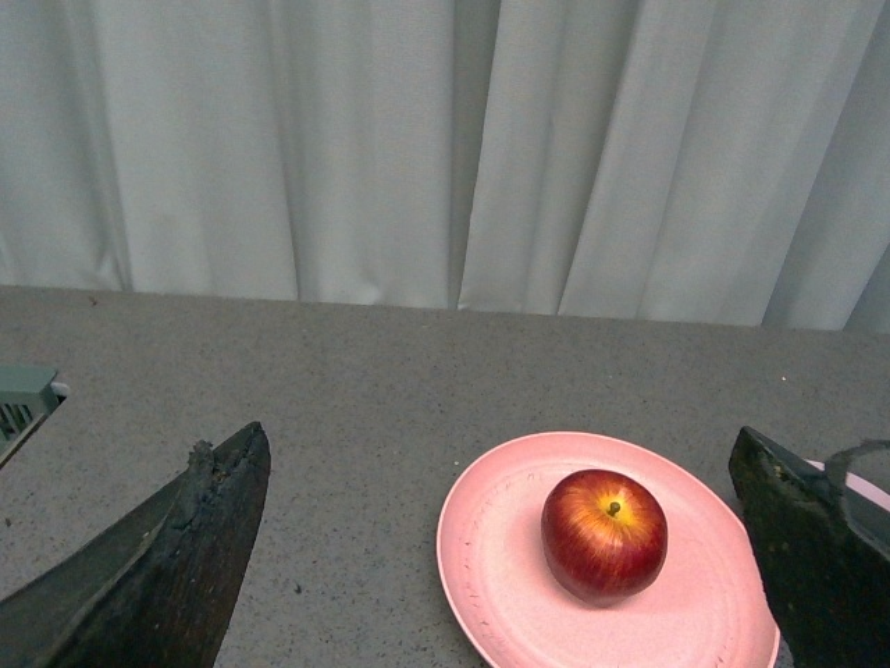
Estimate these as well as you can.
Operator question: how far should I jog the arm left/right and up/down to center on the plate at <702, 615> in cm? Roughly is fine.

16 to the right, then 27 down

teleop check: sideways distance from claw to the apple at <604, 525> in cm? Roughly is fine.

9 to the right

Along the approach direction, how far is the plate at <702, 615> past the fingertips in cm? Roughly is fine. Leave out the unit.

15

gripper pushed 10 centimeters where it points... still short of the apple at <604, 525>? Write 1 for yes and 0 for no.

1

up or down in the picture so the gripper points at the apple at <604, 525>

down

